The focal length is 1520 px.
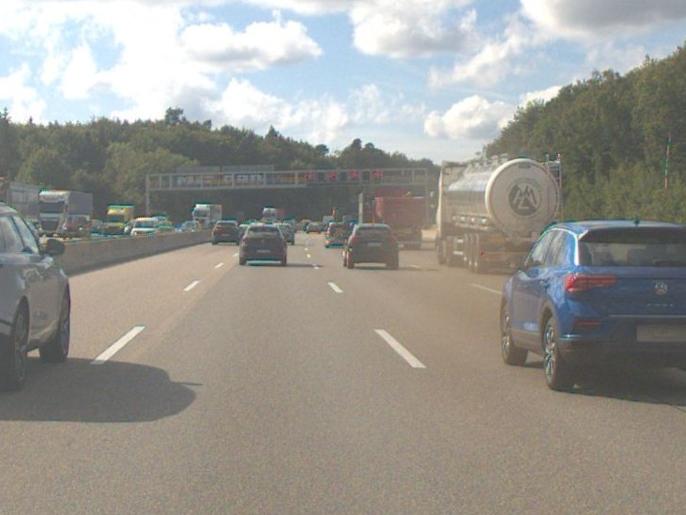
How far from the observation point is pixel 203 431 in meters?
11.2

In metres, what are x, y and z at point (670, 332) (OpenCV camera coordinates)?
(2.67, 0.58, 12.46)

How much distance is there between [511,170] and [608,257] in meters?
33.0

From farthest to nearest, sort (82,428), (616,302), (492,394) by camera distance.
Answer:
(492,394) > (616,302) > (82,428)

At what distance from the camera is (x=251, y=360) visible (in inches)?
671

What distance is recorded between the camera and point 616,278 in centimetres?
1280

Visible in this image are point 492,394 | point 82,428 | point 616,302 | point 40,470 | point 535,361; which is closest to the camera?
point 40,470

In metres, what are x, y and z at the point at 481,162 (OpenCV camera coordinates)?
(4.83, -3.17, 52.86)

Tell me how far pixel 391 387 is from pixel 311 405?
1.65 meters

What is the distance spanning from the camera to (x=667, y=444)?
10812 mm

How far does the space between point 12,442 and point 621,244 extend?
17.4 feet

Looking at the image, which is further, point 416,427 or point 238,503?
point 416,427

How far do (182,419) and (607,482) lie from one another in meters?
4.05

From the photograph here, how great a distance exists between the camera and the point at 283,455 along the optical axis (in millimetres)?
10122

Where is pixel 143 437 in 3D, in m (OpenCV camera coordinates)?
(-1.43, 1.22, 10.83)

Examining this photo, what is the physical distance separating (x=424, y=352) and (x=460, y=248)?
35582 millimetres

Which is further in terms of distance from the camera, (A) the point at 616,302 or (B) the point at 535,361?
(B) the point at 535,361

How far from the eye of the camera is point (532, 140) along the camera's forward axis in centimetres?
4582

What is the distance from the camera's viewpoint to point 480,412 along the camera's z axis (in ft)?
41.3

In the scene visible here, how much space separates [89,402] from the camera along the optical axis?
12873 millimetres

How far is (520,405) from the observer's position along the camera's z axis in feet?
42.5

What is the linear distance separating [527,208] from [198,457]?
120 ft

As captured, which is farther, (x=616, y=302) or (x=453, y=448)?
(x=616, y=302)
